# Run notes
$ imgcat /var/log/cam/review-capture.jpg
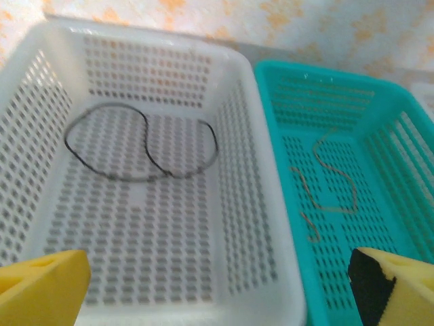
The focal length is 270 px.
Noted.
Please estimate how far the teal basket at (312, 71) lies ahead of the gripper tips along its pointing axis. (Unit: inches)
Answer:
13.2
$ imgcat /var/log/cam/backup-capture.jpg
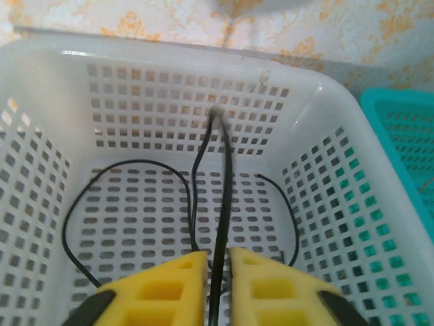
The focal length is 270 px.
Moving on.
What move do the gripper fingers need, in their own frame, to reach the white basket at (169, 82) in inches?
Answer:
1.5 left, 1.5 up and 5.7 forward
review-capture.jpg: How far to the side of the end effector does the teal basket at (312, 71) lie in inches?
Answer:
5.3 right
